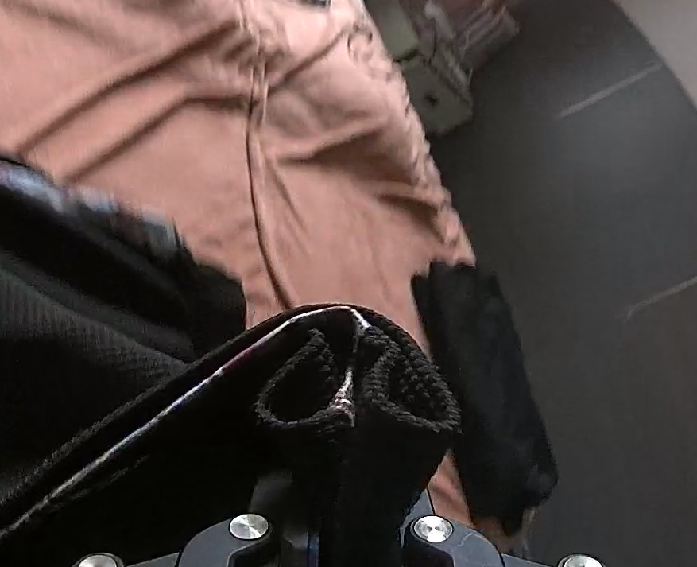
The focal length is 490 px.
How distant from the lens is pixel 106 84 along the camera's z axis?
29.2 cm

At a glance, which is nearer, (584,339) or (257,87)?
(257,87)

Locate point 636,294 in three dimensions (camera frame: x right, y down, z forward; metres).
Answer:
(0.845, 0.025, 1.245)

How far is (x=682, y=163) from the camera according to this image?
121.9cm

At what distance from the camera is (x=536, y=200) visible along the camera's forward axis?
58.07 inches

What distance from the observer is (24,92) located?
0.774 feet

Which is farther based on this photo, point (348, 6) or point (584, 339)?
point (584, 339)

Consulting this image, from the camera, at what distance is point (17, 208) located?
175mm

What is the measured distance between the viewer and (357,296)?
0.44 metres

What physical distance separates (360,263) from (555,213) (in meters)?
1.18

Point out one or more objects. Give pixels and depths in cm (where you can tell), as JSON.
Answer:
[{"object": "dark floor", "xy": [649, 309], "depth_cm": 121.5}, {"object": "bunched ribbed cuff", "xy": [364, 388]}]

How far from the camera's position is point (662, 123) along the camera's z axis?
4.169ft

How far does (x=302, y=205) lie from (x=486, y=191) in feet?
4.17

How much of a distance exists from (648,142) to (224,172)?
56.99 inches

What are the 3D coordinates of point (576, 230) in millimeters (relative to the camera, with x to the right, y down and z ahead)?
(707, -169, 1385)

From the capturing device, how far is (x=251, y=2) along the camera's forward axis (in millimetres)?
480

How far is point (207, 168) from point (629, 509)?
4.594 feet

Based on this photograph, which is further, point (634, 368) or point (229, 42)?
point (634, 368)
